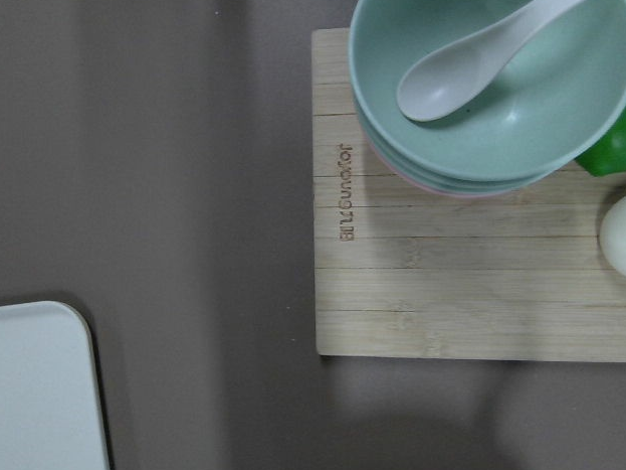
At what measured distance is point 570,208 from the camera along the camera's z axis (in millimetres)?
316

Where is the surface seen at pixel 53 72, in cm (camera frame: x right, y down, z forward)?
(-21.7, -13.5, 38.6)

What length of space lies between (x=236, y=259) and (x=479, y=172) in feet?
0.652

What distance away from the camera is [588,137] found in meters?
0.214

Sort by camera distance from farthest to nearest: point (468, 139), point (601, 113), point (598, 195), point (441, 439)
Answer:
point (441, 439) > point (598, 195) > point (468, 139) > point (601, 113)

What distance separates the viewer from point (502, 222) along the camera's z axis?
322 mm

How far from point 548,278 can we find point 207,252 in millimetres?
251

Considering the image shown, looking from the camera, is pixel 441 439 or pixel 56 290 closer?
pixel 441 439

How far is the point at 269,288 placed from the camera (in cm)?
36.3

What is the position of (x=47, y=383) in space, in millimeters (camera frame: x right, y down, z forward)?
(-225, 126, 393)

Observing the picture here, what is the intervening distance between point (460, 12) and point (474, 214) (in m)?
0.131

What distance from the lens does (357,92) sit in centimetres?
22.7

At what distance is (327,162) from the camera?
1.112 feet

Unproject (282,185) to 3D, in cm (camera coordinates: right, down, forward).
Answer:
(-2.3, -3.8, 36.0)

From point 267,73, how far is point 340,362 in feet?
0.753

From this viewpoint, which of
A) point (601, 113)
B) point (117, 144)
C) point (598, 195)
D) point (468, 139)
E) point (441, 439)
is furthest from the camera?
point (117, 144)

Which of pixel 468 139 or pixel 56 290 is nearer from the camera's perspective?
pixel 468 139

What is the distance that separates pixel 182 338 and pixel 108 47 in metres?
0.245

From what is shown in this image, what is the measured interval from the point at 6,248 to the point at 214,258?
0.187 m

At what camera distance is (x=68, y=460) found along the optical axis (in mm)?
391

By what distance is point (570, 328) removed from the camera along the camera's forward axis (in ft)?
1.045

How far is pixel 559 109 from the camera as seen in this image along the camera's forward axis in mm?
247

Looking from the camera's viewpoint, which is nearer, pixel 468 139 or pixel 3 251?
pixel 468 139
